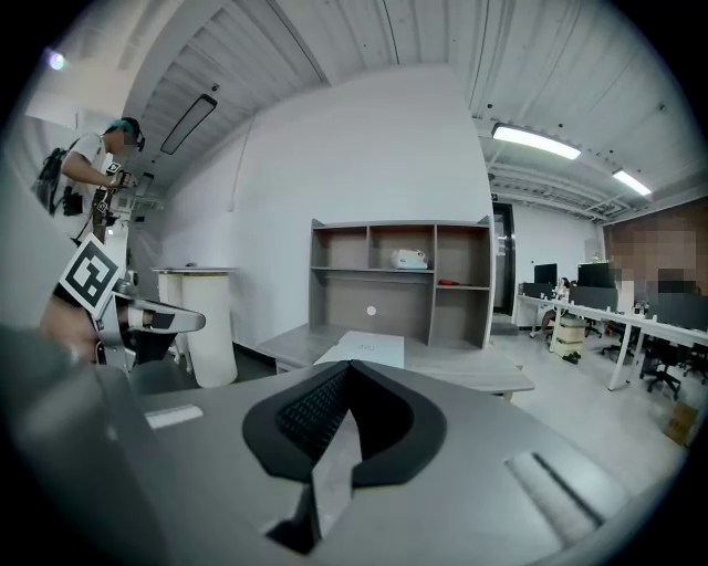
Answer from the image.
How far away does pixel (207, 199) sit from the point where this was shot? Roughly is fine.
That's 147 cm.
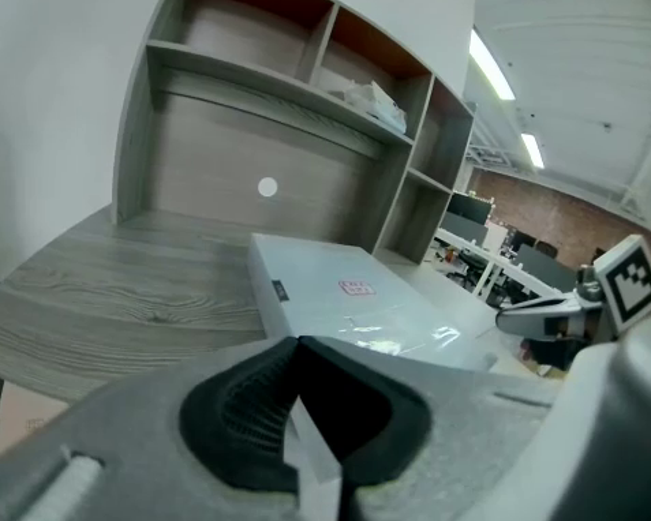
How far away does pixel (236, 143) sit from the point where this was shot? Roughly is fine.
That's 40 cm.
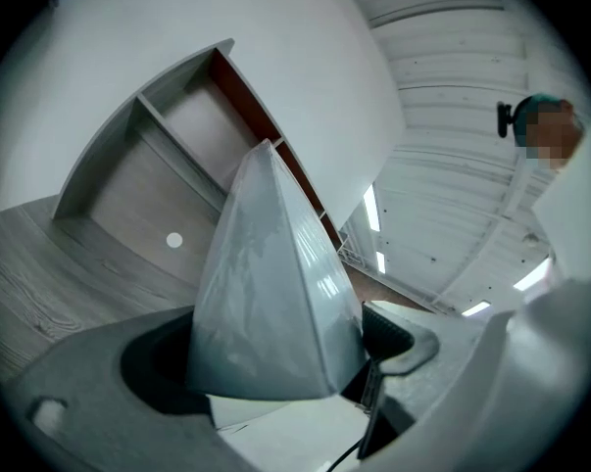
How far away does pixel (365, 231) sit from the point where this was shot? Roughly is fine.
That's 352 cm.
